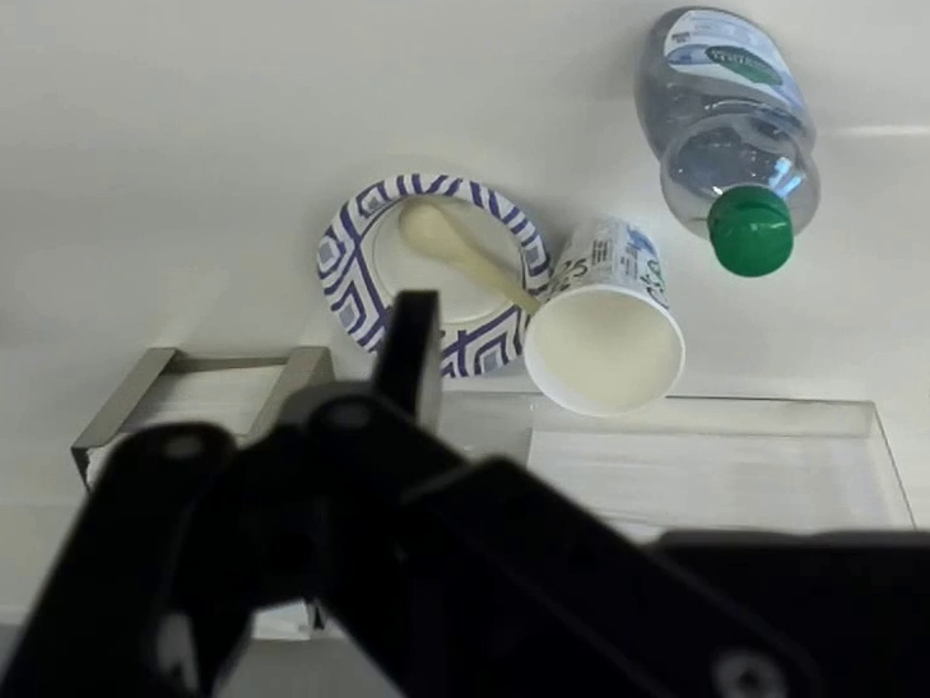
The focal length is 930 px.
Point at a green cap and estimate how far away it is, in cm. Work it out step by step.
Position in the image: (751, 222)
Edges: (743, 186), (758, 276)
Span in the image = sqrt((758 - 743)**2 + (276 - 186)**2) = 91 px
Actual span ~ 3.6 cm
Distance = focal length * actual span / span in the image = 930 * 3.6 / 91 = 36.8 cm
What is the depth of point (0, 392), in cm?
72.4
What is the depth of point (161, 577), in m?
0.087
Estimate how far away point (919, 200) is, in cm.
56.2
